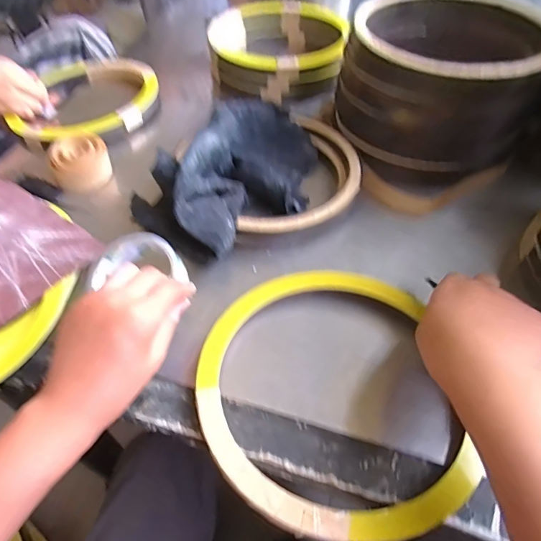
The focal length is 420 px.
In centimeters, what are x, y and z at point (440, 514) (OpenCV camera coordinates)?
(11.2, 16.3, 27.6)

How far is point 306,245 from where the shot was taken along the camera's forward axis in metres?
0.461

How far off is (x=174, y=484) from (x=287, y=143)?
453mm

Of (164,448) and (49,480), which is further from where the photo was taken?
(164,448)

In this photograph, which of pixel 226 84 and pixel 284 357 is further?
pixel 226 84

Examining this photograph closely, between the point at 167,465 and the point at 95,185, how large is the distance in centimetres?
36.0

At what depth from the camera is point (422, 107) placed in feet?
1.640

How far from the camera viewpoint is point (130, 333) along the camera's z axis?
27.9 centimetres

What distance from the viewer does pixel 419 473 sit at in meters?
0.311

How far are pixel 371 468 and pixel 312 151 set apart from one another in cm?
39.0

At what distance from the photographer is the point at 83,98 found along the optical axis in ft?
2.326

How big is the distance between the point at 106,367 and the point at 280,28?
72.8 cm

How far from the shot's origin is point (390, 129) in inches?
21.10

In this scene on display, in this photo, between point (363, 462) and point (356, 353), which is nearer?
point (363, 462)

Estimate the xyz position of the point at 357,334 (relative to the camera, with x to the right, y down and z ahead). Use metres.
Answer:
(0.079, 0.060, 0.391)

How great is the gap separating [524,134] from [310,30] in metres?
0.421

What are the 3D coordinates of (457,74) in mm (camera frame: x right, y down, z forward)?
(186, -197, 460)

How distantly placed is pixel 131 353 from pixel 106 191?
1.004ft

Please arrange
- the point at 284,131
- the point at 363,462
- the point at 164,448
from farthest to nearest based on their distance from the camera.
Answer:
the point at 284,131
the point at 164,448
the point at 363,462

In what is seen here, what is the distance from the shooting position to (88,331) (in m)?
0.275

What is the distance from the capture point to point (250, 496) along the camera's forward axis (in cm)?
27.7

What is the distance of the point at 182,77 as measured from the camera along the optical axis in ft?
4.445

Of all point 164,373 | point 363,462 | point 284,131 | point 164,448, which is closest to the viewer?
point 363,462
